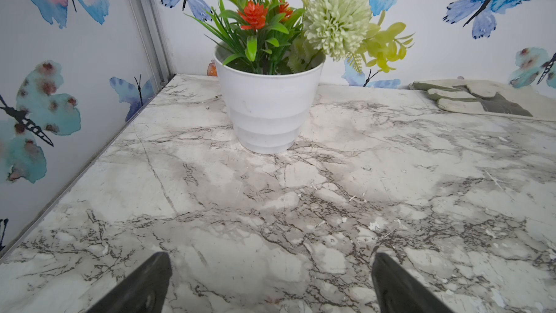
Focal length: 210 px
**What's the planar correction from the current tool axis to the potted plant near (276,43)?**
0.007 m to the right, 0.079 m up.

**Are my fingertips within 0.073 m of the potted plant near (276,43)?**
No.

